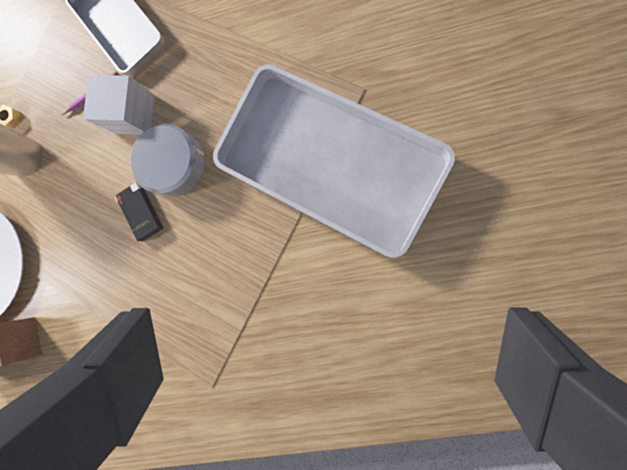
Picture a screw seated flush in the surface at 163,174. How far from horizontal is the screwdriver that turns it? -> approx. 90 deg
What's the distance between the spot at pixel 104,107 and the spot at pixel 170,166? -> approx. 0.104 m
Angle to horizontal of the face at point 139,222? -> approx. 0 deg
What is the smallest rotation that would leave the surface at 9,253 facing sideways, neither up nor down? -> approx. 90 deg
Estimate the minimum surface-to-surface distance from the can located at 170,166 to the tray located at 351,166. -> approx. 0.023 m
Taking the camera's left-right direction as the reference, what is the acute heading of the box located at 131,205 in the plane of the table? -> approx. 60 deg
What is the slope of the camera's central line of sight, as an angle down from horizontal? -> approx. 80 deg
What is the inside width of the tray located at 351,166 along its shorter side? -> approx. 0.125 m
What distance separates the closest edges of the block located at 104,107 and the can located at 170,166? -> approx. 0.012 m
